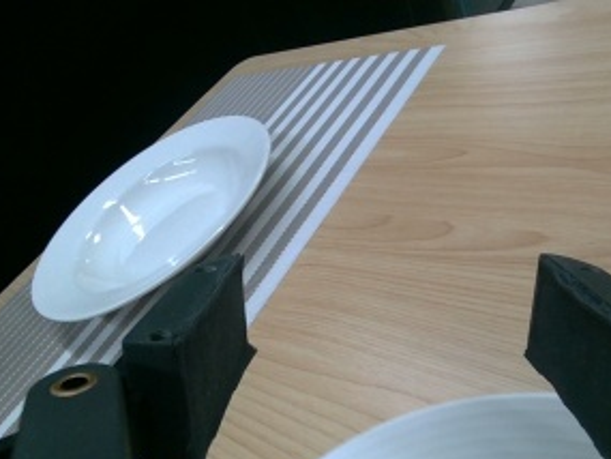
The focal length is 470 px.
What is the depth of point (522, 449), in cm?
12.2
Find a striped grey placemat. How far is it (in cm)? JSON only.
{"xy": [326, 138], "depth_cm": 37.6}
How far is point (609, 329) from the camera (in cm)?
7.4
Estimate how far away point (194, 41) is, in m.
1.19
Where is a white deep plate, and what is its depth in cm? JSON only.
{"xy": [148, 219], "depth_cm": 40.0}
